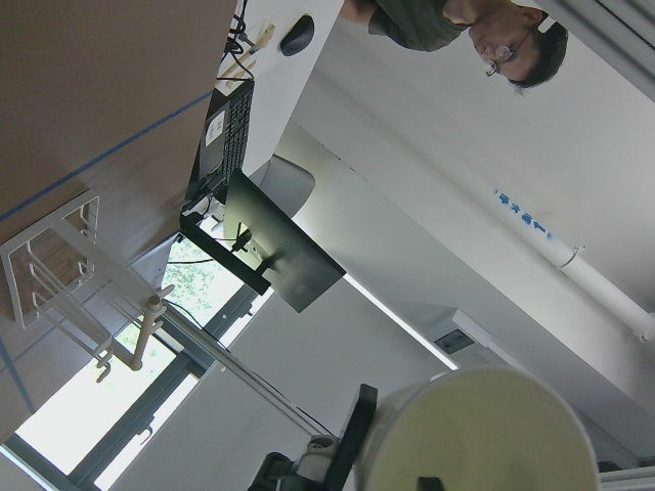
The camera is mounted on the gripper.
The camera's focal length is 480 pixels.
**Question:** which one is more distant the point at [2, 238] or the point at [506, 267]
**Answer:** the point at [506, 267]

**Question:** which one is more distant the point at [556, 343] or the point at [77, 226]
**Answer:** the point at [556, 343]

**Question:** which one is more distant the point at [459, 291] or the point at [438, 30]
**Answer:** the point at [459, 291]

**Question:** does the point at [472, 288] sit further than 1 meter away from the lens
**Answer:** yes

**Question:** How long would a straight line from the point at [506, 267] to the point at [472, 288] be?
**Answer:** around 0.20 meters

